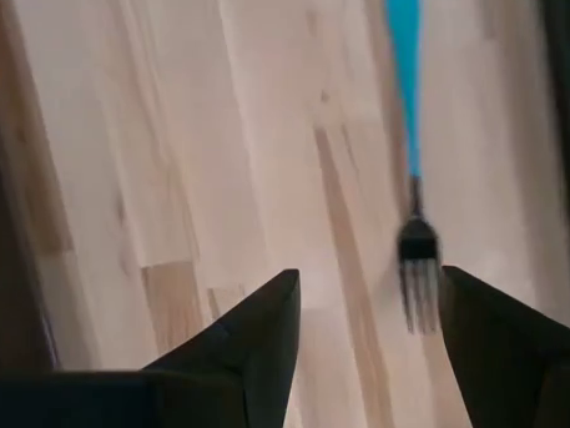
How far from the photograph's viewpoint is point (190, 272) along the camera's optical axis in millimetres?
275

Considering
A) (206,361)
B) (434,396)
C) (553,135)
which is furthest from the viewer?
(434,396)

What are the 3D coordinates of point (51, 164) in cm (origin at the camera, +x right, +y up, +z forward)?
(-15.4, 3.3, 28.9)

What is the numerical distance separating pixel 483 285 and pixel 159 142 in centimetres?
23.2

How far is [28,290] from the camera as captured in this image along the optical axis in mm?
295

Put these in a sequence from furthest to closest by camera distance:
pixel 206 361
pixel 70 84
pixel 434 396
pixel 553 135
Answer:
pixel 70 84, pixel 434 396, pixel 553 135, pixel 206 361

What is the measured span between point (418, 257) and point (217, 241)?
12.8cm

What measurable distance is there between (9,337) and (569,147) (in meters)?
0.381

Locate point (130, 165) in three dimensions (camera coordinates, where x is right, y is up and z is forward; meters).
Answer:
(-0.100, 0.032, 0.278)

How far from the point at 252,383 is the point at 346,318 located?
201mm

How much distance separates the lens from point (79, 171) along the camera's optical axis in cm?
28.6

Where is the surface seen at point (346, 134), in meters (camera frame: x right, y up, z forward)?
(0.038, 0.049, 0.248)

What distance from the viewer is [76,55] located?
279 millimetres

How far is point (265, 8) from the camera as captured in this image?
252 millimetres

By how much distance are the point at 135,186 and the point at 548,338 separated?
0.261 metres

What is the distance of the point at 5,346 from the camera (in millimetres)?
301

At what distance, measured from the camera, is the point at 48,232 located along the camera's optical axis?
0.294 metres

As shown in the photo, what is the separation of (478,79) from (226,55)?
0.505 feet

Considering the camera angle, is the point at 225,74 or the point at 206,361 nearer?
the point at 206,361

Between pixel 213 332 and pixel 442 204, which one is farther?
pixel 442 204

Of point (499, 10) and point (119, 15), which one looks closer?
point (499, 10)

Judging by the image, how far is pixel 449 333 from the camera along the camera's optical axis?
0.091 m

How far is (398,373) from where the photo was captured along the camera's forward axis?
0.827 feet
